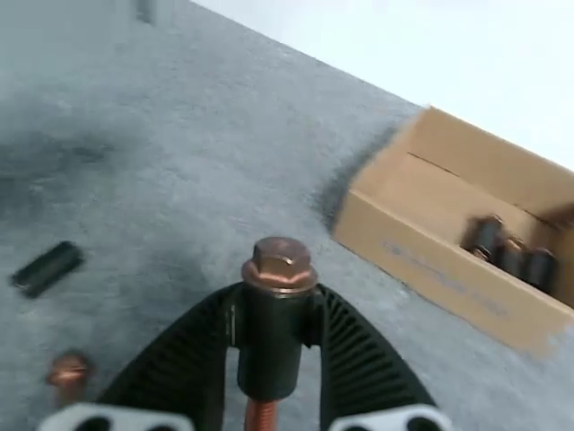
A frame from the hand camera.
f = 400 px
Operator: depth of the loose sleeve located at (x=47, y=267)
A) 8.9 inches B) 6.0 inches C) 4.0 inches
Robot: A
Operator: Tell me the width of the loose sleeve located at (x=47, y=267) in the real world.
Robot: 0.7 inches
